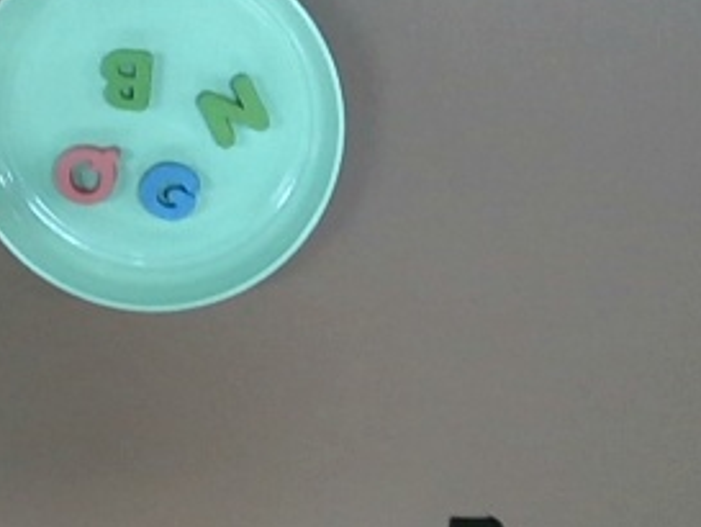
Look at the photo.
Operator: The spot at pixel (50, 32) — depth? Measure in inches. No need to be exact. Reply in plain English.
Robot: The spot at pixel (50, 32) sits about 19 inches away.
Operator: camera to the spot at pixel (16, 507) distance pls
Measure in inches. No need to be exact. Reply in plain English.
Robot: Maybe 23 inches.
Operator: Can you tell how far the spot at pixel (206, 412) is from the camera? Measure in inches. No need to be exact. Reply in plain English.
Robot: Close to 23 inches.
